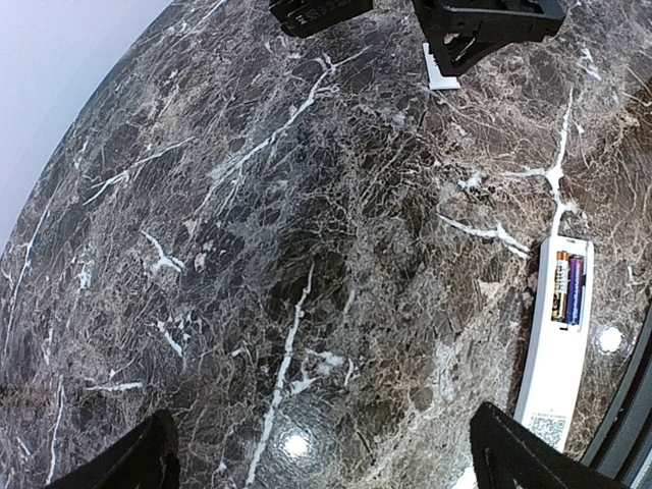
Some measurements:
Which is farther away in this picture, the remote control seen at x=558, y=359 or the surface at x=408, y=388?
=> The surface at x=408, y=388 is the more distant one.
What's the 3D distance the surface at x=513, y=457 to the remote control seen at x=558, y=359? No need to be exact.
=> Best guess: 6 inches.
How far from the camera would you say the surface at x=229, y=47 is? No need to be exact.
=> Looks like 14 inches.
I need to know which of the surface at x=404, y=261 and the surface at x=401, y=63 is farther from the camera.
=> the surface at x=401, y=63
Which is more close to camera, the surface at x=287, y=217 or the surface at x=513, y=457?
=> The surface at x=513, y=457, I think.
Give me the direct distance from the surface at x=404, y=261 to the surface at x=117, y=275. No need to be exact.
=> It comes to 11 inches.
